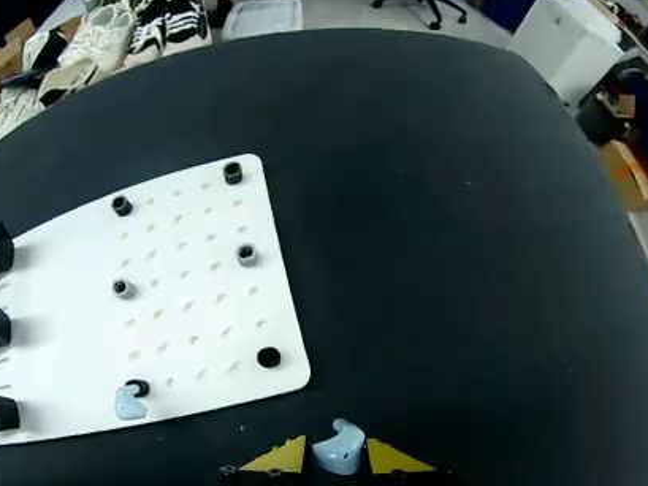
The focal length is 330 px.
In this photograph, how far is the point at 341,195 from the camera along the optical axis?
22.8 cm

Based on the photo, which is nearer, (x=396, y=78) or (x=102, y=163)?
(x=102, y=163)

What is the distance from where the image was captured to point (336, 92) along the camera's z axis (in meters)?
0.275

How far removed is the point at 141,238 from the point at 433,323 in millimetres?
195

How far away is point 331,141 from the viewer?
249 mm

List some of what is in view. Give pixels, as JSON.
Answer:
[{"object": "small light-blue earbud", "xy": [336, 444]}]

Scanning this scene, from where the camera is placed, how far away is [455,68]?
319 millimetres

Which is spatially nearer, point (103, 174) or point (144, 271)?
point (144, 271)

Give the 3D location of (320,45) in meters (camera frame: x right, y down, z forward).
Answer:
(-0.005, -0.212, 0.310)

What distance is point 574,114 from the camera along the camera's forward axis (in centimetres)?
159.7

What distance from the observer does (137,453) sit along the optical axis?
148mm

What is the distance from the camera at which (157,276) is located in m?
0.187

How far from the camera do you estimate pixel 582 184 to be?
273 mm

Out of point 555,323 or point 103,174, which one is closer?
point 555,323

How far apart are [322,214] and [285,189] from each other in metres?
0.031

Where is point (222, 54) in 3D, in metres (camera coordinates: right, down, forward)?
(-0.102, -0.199, 0.295)

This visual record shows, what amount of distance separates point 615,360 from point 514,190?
7.02 inches

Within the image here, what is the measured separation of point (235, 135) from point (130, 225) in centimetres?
10.3
